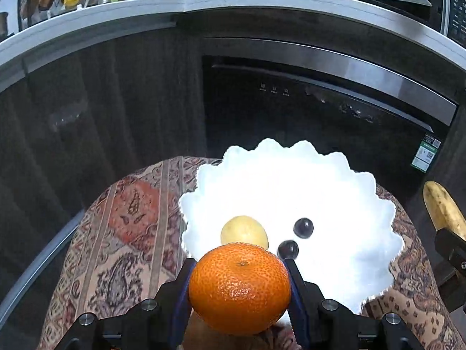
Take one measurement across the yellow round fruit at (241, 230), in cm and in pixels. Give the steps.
Real size ≈ 5.1 cm
Opposite edges: (222, 228), (266, 233)
Size in the image = sqrt((266 - 222)^2 + (233 - 228)^2) = 44 px
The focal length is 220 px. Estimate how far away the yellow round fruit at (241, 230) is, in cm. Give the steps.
Distance = focal length * real size / size in the image = 220 * 5.1 / 44 = 25.5 cm
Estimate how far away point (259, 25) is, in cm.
34.3
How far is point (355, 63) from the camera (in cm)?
30.5
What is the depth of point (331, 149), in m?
0.464
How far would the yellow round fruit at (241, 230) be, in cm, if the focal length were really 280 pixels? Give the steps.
Distance = focal length * real size / size in the image = 280 * 5.1 / 44 = 32.5 cm
